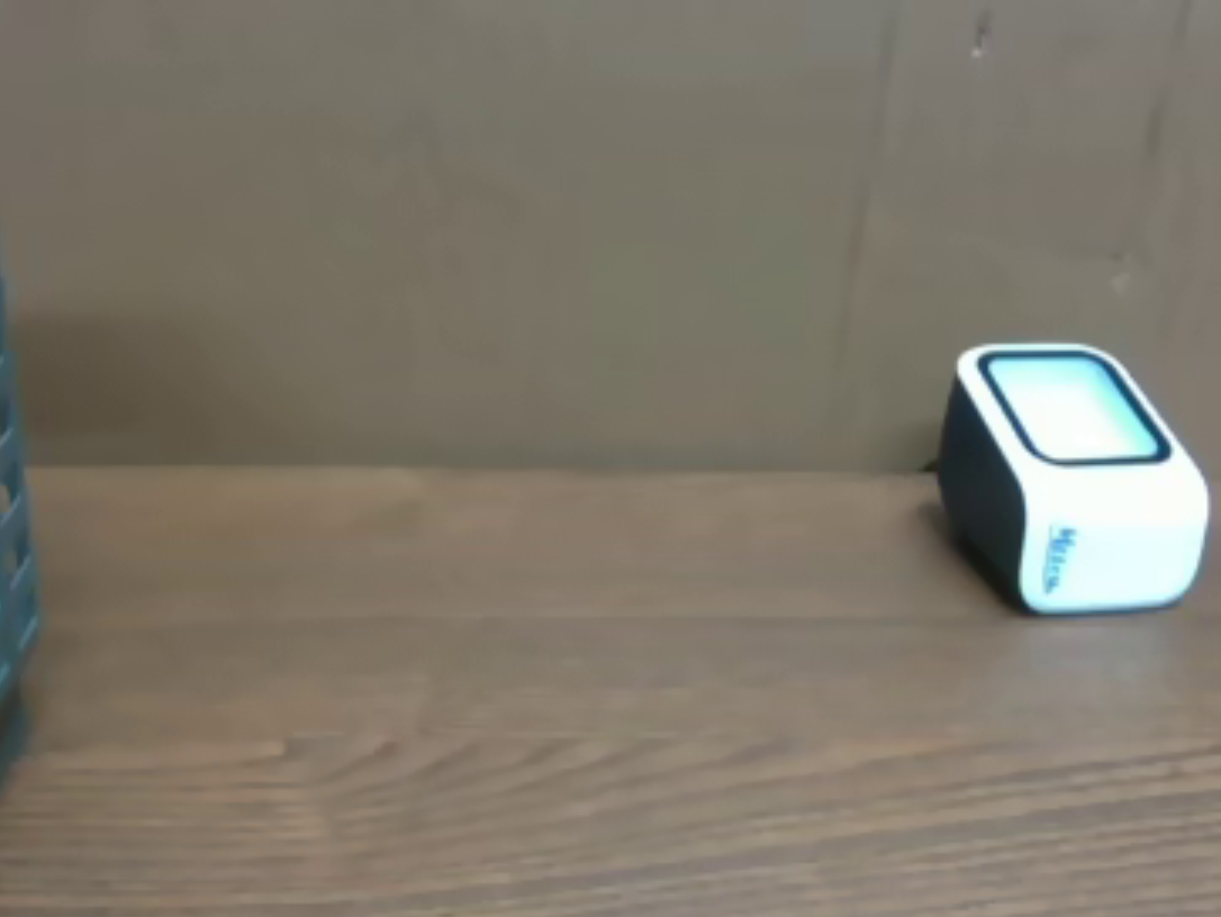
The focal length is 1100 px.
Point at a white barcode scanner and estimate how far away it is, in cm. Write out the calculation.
Position in the image: (1067, 473)
Endpoints: (939, 478), (1202, 478)
Apparent span = 1202 - 939 = 263 px
Physical span ≈ 11.7 cm
Distance = focal length × physical span / apparent span = 1100 × 11.7 / 263 = 48.9 cm
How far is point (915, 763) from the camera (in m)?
0.399
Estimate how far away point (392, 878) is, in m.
0.341
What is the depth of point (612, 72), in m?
0.523
